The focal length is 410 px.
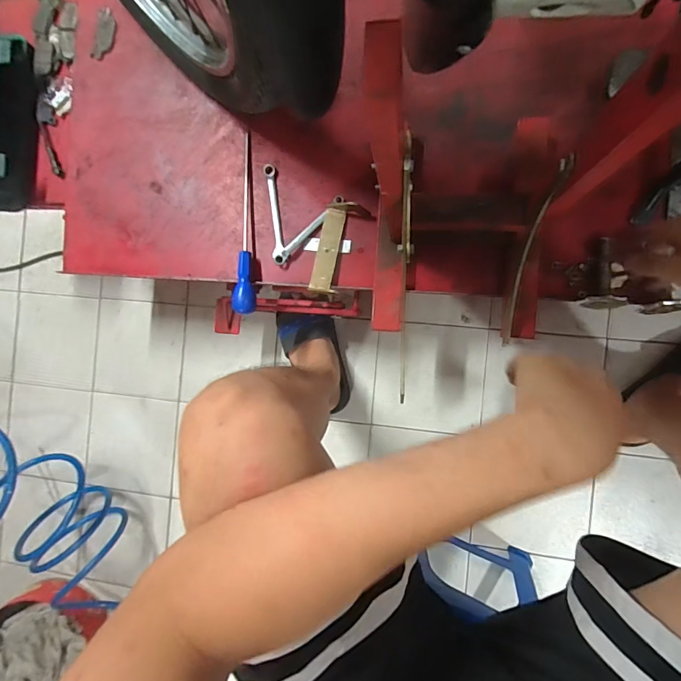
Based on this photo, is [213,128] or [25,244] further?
[25,244]

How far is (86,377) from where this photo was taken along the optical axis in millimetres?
862

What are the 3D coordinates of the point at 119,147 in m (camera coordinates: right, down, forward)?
(-0.347, -0.303, 0.644)

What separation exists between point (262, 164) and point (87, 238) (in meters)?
0.30

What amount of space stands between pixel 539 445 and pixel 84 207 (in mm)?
718

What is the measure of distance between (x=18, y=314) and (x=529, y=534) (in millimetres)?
1111

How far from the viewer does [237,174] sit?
624mm

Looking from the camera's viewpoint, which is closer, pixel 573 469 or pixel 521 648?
pixel 573 469

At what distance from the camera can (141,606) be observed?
0.21 metres

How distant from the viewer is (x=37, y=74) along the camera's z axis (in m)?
0.66

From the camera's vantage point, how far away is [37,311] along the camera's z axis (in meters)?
0.88

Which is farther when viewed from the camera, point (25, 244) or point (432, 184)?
point (25, 244)

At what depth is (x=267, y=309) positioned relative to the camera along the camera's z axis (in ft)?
2.15

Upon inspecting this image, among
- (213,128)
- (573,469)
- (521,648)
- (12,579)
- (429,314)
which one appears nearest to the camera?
(573,469)

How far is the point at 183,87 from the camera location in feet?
2.08

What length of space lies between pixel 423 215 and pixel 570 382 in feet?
1.01

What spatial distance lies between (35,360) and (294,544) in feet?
3.02

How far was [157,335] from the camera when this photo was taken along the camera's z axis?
0.84m

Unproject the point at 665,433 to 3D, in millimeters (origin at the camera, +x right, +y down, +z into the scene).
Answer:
(437, 125, 550)

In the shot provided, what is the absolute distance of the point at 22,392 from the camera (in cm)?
88.4

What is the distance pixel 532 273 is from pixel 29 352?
996mm

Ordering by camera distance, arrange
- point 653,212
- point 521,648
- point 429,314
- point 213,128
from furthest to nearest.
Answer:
point 429,314, point 213,128, point 653,212, point 521,648

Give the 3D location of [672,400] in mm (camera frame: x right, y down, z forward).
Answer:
(502, 90, 618)
